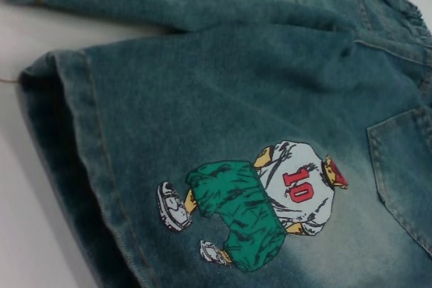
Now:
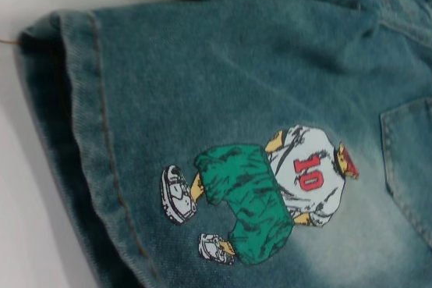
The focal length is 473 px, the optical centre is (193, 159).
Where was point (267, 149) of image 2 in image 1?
[256, 165]
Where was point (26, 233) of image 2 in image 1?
[32, 249]
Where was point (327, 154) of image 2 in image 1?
[315, 167]
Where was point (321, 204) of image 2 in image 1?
[313, 214]
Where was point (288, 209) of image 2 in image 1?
[280, 220]
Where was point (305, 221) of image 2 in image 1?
[297, 230]
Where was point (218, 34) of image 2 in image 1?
[202, 63]
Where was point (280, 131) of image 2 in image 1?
[267, 147]
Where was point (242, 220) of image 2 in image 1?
[236, 231]
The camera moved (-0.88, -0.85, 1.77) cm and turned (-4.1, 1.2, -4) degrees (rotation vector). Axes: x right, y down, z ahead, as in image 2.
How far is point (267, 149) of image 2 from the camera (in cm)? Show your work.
Match in image 1: (256, 165)
Lens distortion: small
Corrected for the turn = (256, 165) rotated by (4.1, -1.2, 4) degrees = (247, 135)
Disparity in x = 247 − 267 = -20 px
Pixels from centre = 247 − 193 = 54 px
Depth = (focal length × move right − pixels from centre × move ahead) / disparity = (473 × (-0.88) − 54 × 1.77) / (-20) = (-416.24 − 95.58) / (-20) = -511.82 / (-20) = 25.6 cm
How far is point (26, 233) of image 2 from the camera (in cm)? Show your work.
Match in image 1: (32, 249)
Lens distortion: small
Corrected for the turn = (32, 249) rotated by (4.1, -1.2, 4) degrees = (18, 203)
Disparity in y = 203 − 233 = -30 px
Pixels from centre = 203 − 159 = 44 px
Depth = (focal length × move down − pixels from centre × move ahead) / disparity = (473 × (-0.85) − 44 × 1.77) / (-30) = (-402.05 − 77.88) / (-30) = -479.93 / (-30) = 16.0 cm
